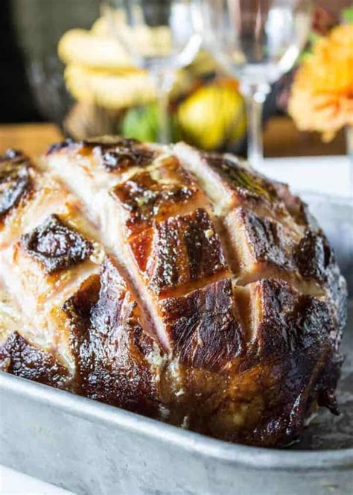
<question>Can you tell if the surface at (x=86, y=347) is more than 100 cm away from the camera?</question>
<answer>No</answer>
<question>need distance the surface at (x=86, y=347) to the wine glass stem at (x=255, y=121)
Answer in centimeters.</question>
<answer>~47.2 cm</answer>
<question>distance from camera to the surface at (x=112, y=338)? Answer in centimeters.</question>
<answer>~59.3 cm</answer>
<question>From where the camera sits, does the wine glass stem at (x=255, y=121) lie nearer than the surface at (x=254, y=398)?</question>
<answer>No</answer>
